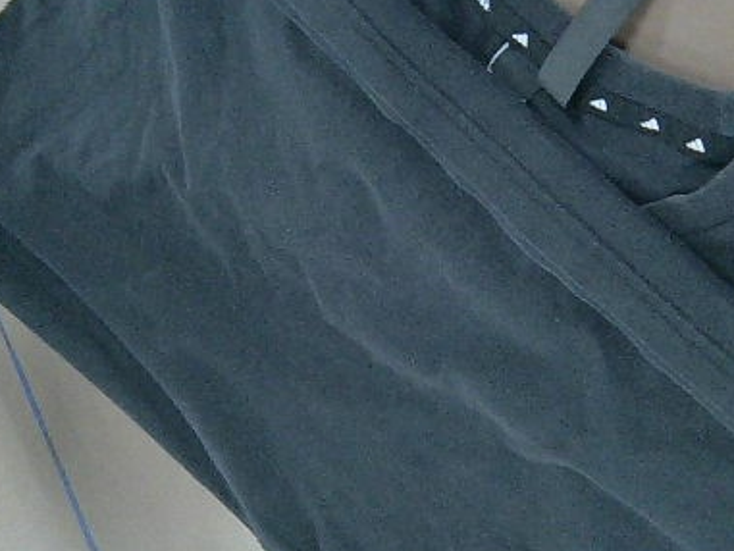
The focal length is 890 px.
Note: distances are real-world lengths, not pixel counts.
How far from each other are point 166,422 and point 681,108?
346 mm

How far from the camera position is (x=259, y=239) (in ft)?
1.442

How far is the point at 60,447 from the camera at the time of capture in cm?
66.8

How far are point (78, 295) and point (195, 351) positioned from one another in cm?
9.2

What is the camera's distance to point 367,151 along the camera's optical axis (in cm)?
37.3

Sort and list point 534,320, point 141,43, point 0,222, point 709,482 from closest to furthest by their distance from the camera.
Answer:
1. point 709,482
2. point 534,320
3. point 141,43
4. point 0,222

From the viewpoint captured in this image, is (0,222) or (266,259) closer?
(266,259)

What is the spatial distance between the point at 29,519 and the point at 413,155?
0.545m

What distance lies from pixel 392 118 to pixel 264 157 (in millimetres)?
86

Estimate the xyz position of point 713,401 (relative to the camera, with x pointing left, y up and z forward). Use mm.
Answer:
(-119, -43, 301)

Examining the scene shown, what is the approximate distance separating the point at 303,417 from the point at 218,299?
7.7 cm

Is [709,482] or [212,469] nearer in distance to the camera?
[709,482]

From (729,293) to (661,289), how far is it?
0.072 feet

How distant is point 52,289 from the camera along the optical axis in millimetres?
539

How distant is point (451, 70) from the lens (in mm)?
334

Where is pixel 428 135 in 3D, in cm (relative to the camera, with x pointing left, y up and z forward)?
(-2.4, 5.3, 34.1)

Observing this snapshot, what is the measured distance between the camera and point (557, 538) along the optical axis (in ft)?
1.245

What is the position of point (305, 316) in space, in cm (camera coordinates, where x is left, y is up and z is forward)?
(3.0, -2.0, 44.0)

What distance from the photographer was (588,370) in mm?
339

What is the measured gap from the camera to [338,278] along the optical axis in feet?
1.354

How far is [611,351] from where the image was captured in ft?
1.083

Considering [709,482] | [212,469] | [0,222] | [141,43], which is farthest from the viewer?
[0,222]

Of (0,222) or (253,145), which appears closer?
(253,145)
